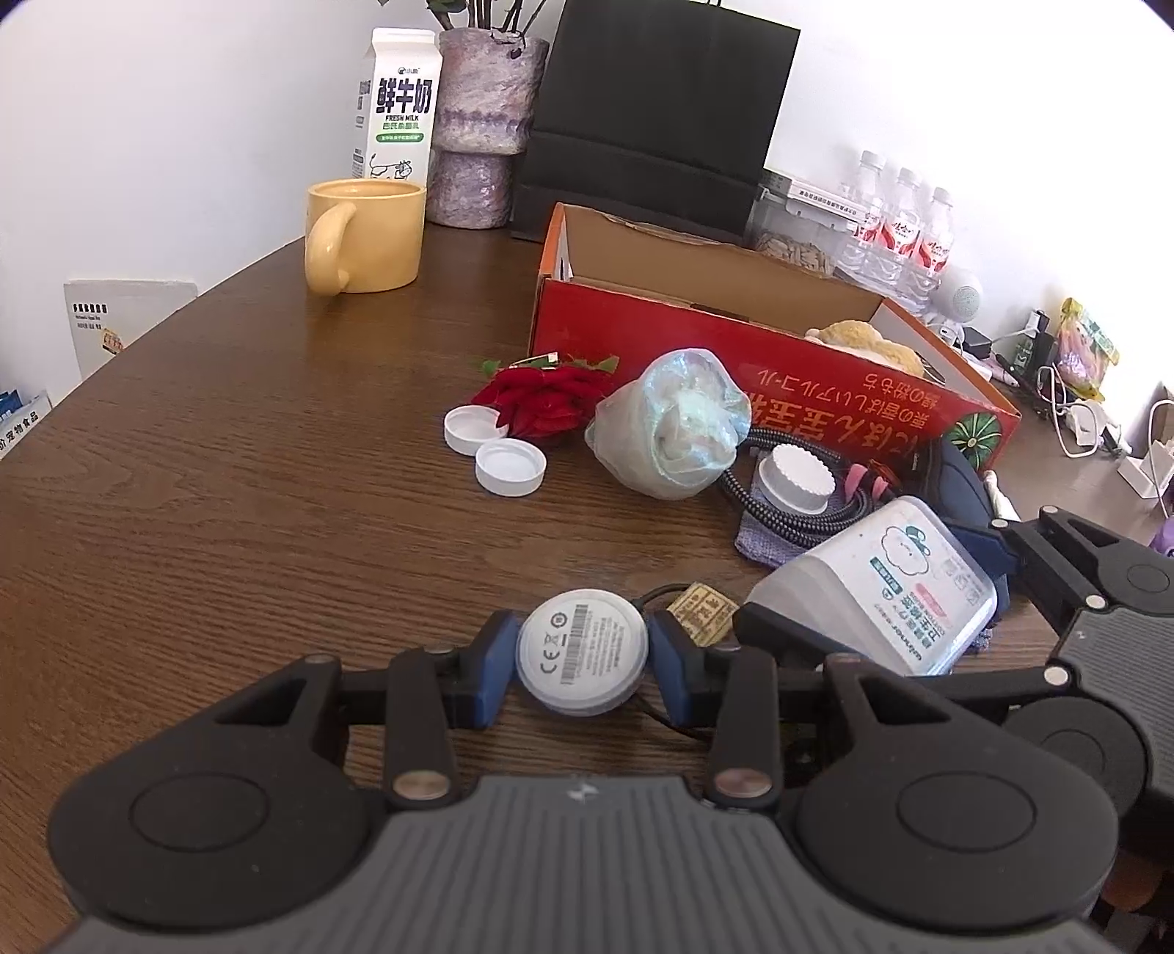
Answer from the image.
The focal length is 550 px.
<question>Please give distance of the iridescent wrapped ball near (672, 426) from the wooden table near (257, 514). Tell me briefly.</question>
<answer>0.169 metres or so.</answer>
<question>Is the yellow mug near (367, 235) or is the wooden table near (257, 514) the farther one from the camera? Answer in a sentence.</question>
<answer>The yellow mug is more distant.</answer>
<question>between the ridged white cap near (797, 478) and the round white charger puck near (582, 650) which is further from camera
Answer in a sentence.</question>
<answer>The more distant is the ridged white cap.</answer>
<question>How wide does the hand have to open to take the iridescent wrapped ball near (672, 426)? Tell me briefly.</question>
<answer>Somewhere near 0.067 metres.</answer>
